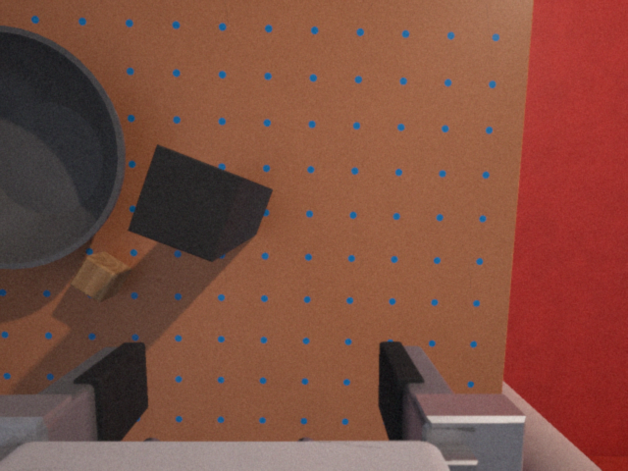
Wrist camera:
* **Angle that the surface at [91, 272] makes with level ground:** 0°
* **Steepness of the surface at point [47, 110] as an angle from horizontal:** 0°
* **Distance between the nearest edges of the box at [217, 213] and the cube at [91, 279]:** 7.8 cm
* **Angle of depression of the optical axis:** 85°
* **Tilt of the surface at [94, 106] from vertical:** 45°
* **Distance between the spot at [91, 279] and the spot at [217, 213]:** 17.4 cm
